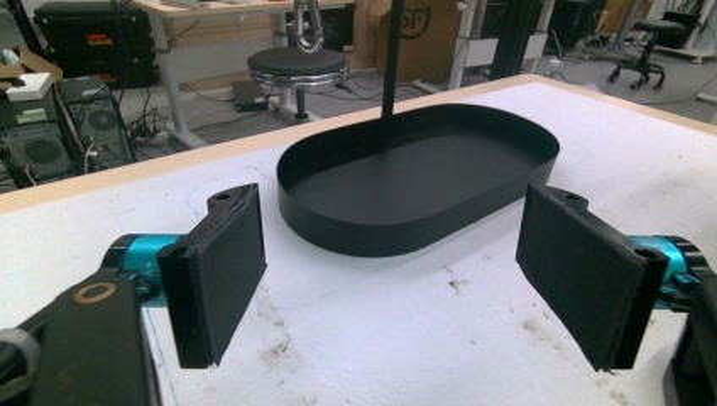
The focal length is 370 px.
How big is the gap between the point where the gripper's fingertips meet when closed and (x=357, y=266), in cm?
14.8

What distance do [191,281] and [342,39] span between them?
113.65 inches

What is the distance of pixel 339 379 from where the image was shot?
19.0 cm

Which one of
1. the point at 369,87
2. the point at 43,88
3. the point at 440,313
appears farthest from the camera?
the point at 369,87

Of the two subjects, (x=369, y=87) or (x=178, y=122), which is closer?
(x=178, y=122)

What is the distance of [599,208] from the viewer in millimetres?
328

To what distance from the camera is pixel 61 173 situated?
1169mm

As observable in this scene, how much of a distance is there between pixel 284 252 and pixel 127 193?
162 millimetres

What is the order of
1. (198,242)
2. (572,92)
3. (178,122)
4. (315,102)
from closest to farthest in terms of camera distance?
(198,242), (572,92), (178,122), (315,102)

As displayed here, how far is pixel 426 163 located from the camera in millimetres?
381

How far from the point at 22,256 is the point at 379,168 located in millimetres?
287

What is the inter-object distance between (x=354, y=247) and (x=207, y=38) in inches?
66.51

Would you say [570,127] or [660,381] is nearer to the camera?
[660,381]

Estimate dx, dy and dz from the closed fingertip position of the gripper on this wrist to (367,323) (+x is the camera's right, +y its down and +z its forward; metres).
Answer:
(-0.004, 0.065, 0.105)

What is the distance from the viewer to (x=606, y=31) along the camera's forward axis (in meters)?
3.714

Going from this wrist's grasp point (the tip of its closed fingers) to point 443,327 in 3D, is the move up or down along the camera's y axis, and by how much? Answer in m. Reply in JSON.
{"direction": "down", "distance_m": 0.067}

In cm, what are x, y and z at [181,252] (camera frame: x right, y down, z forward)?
(-3.4, 0.9, 7.0)

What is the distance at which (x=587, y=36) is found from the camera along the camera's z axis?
12.112 feet

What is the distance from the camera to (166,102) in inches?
81.73

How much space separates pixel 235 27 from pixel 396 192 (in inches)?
64.69

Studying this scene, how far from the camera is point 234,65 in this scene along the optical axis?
5.664 ft

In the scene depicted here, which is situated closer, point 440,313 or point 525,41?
point 440,313

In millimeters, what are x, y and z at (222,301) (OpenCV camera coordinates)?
(-29, 21, 78)

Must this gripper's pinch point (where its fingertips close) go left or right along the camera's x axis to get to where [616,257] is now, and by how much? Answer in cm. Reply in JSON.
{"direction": "right", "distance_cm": 4.0}

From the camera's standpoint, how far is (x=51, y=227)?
277 millimetres

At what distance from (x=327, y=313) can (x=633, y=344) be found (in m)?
0.174

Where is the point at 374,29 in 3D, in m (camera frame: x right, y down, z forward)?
(0.112, -1.249, 2.634)
